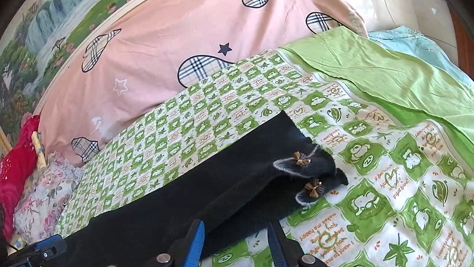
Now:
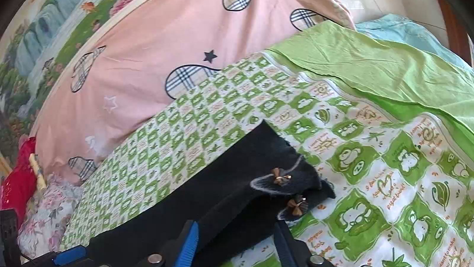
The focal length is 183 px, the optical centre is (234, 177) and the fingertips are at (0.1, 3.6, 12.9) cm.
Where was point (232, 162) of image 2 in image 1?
[249, 147]
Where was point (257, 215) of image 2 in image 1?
[275, 196]
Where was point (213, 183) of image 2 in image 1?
[229, 165]
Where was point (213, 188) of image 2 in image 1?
[229, 170]
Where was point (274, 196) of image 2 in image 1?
[294, 177]
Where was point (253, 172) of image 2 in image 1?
[269, 157]
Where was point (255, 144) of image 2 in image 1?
[274, 132]
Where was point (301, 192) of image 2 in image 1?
[318, 177]
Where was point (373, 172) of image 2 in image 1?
[381, 166]
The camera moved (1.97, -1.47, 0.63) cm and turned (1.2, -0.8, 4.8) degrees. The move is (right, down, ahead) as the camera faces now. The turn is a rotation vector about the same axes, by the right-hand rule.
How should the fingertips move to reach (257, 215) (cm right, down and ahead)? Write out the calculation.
Same point in image 1: (275, 196)
Lens distortion: small
With the camera's turn undone = (275, 196) rotated by (-1.2, 0.8, -4.8) degrees = (279, 196)
Parallax in x = 279 - 257 = 22 px
Pixels from centre = 279 - 234 = 45 px
Depth = (focal length · move right - pixels from centre · move ahead) / parallax = (183 · 1.97 - 45 · 0.63) / 22 = (360.51 - 28.35) / 22 = 332.16 / 22 = 15.1 cm
Right of the camera ≈ 1.9 cm
Down from the camera ≈ 3.3 cm
From the fingertips = (right, down, depth) - fingertips = (1.9, 3.3, 15.1) - (0.1, 3.6, 12.9) = (1.8, -0.3, 2.2) cm
Between the fingers? no
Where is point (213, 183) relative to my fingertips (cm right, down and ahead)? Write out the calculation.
Same point in image 1: (229, 165)
Lens distortion: small
With the camera's turn undone = (229, 165) rotated by (-1.2, 0.8, -4.8) degrees = (231, 169)
Parallax in x = 231 - 213 = 18 px
Pixels from centre = 231 - 234 = -3 px
Depth = (focal length · move right - pixels from centre · move ahead) / parallax = (183 · 1.97 - (-3) · 0.63) / 18 = (360.51 - (-1.89)) / 18 = 362.4 / 18 = 20.1 cm
Right of the camera = (x - centre x) · depth / focal length = (213 - 234) · 20.1 / 183 = -2.3 cm
Down from the camera = (y - centre y) · depth / focal length = (183 - 177) · 20.1 / 183 = 0.7 cm
From the fingertips = (right, down, depth) - fingertips = (-2.3, 0.7, 20.1) - (0.1, 3.6, 12.9) = (-2.4, -2.9, 7.2) cm
Between the fingers? no
